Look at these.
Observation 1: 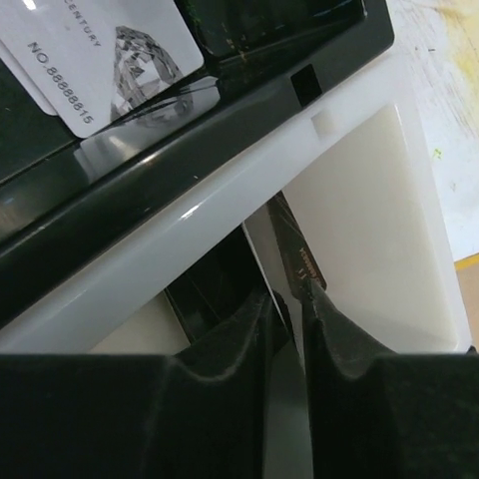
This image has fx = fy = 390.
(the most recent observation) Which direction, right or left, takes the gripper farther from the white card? right
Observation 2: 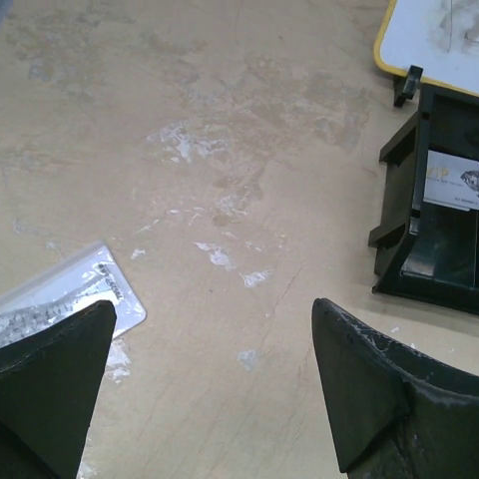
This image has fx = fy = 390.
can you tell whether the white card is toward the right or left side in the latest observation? right
